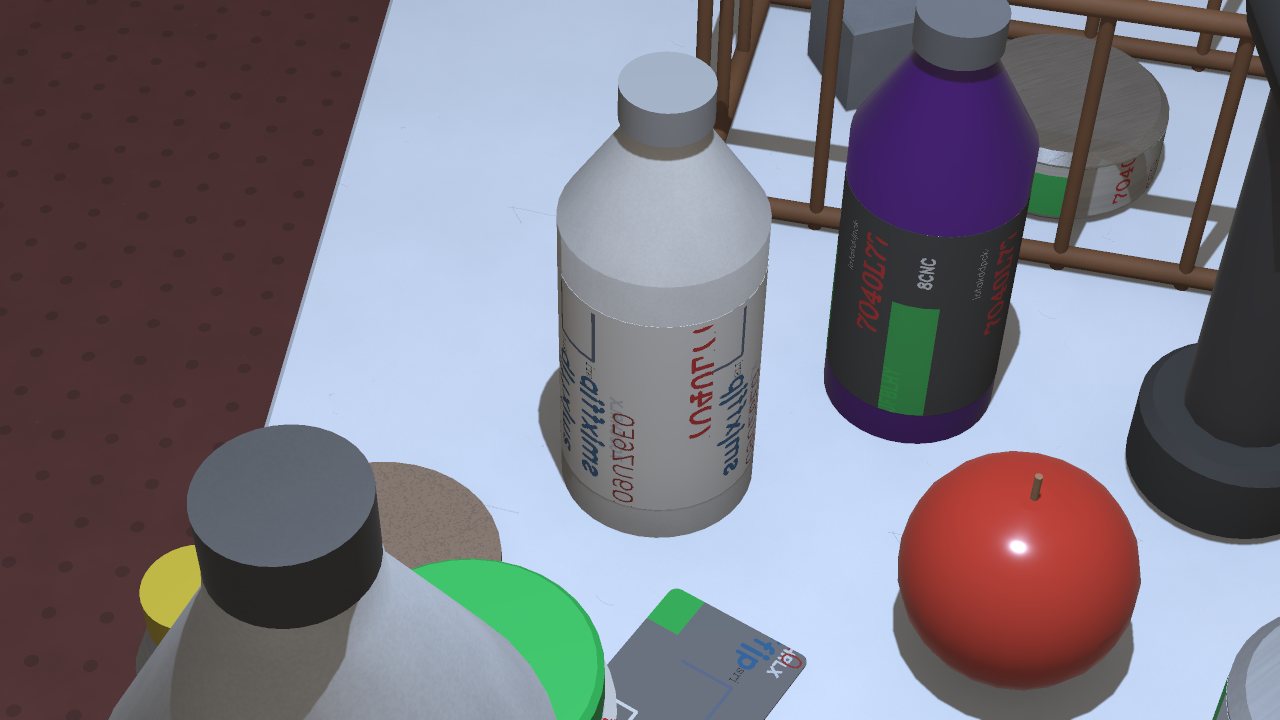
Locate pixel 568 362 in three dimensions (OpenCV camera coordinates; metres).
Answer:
(-0.024, 0.001, 0.697)

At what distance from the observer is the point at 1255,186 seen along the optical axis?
25.80 inches

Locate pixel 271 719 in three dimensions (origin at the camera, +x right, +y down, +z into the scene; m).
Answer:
(-0.061, 0.059, 0.347)

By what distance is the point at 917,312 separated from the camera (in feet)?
2.355

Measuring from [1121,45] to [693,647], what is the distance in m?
0.374

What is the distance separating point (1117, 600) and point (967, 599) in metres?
0.047

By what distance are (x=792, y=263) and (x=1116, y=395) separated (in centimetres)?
13.7

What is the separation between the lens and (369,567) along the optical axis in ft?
1.117

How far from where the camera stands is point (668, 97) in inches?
24.70

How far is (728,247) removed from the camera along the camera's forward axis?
25.58 inches

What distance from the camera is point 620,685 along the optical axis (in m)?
0.688

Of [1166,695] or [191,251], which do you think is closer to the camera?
[1166,695]

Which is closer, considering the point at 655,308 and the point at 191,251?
the point at 655,308

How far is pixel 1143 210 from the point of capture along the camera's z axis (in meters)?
0.856

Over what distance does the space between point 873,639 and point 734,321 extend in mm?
121

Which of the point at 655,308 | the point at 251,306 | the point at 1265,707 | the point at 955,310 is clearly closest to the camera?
the point at 1265,707

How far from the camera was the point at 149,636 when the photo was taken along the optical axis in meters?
0.590
